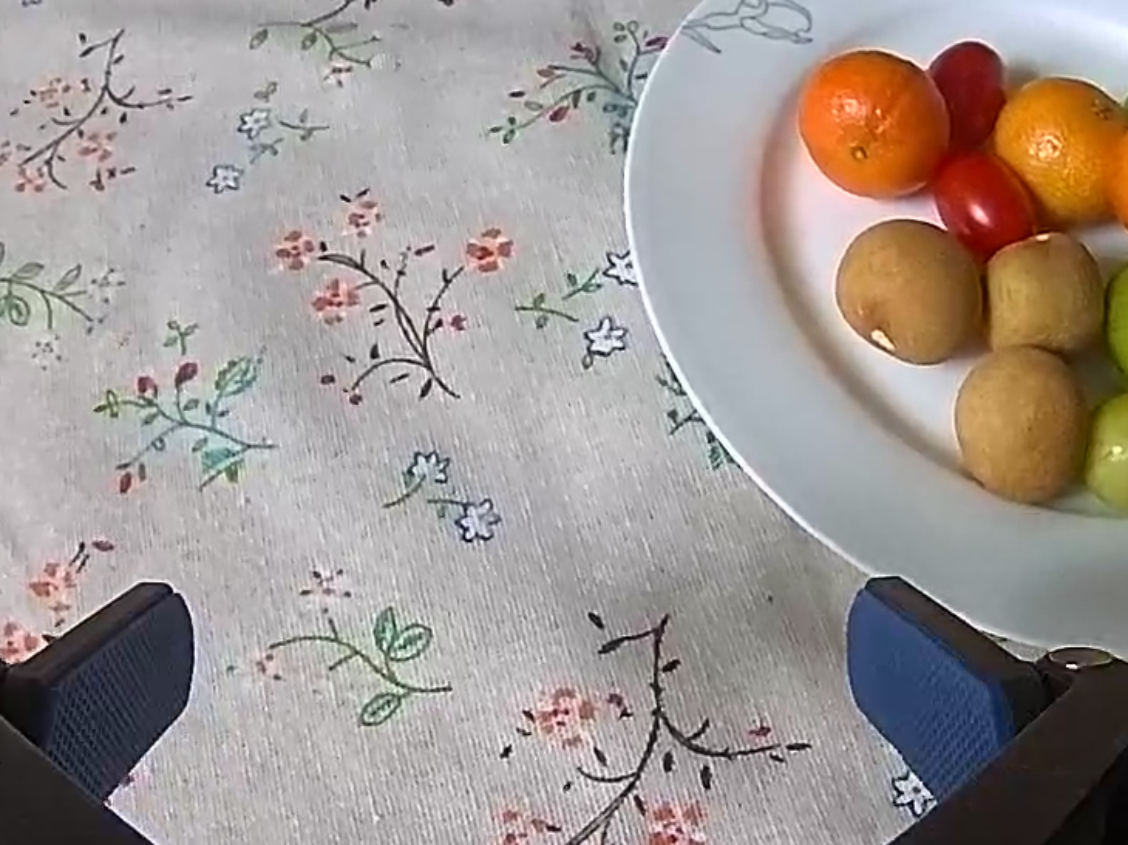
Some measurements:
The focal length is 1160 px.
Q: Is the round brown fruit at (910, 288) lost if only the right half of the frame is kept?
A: no
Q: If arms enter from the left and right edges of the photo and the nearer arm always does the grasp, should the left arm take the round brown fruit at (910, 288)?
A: no
